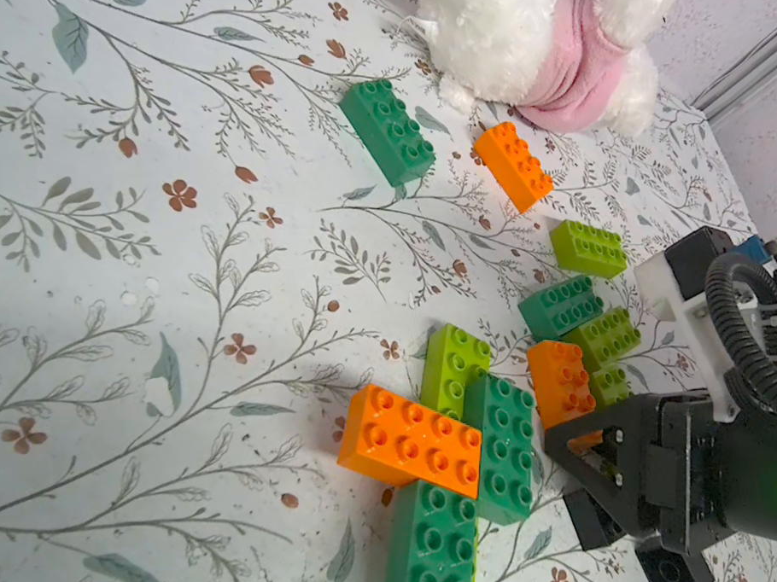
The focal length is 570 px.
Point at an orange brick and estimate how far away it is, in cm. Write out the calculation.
Location: (412, 439)
Edge pixels: (347, 421), (479, 475)
Apparent span = √((479 − 347)² + (475 − 421)²) = 143 px
True span ≈ 6.6 cm
Depth = focal length × true span ÷ apparent span = 570 × 6.6 ÷ 143 = 26.3 cm
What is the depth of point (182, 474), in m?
0.23
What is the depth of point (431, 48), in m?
0.44
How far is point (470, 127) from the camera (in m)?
0.45
